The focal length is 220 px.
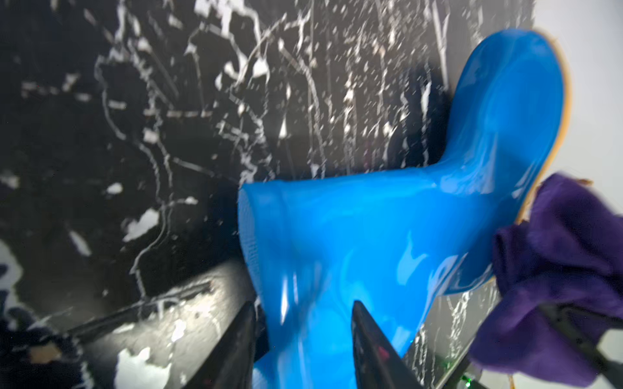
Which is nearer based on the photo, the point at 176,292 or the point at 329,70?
the point at 176,292

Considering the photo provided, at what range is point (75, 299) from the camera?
0.276 feet

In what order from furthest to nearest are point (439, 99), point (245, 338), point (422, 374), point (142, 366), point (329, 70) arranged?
point (422, 374)
point (439, 99)
point (329, 70)
point (142, 366)
point (245, 338)

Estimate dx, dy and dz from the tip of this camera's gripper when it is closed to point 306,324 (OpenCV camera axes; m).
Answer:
(0.001, 0.010, 0.010)

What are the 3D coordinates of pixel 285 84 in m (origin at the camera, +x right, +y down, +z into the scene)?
(-0.011, -0.057, 0.124)

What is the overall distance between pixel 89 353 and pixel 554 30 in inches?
28.62

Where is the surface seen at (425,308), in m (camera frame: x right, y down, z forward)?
(0.099, 0.090, 0.177)

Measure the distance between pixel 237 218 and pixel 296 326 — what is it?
58 millimetres

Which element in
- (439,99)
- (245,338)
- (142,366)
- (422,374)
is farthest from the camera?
(422,374)

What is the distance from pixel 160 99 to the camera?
0.092 metres

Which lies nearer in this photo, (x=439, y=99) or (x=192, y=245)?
(x=192, y=245)

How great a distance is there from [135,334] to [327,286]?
9.0 cm

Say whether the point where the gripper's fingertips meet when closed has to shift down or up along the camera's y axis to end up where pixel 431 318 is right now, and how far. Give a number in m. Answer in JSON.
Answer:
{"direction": "down", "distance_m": 0.100}

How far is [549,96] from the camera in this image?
18.0 centimetres

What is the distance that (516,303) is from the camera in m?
0.157

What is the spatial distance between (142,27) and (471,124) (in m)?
0.237

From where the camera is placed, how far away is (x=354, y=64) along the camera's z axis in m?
0.153

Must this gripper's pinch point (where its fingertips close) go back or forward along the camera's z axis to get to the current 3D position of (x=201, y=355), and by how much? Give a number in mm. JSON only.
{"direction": "forward", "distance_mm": 19}

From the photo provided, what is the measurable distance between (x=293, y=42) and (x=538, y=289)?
0.226 meters

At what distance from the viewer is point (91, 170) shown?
3.25 inches

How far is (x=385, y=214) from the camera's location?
0.138m

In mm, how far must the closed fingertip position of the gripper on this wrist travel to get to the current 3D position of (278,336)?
16

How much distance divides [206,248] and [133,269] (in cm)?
2.9

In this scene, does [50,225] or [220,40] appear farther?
[220,40]

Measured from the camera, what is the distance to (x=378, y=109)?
0.173m

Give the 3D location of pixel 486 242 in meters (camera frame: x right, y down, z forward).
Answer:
(0.177, 0.047, 0.210)

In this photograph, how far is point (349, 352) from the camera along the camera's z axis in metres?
0.126
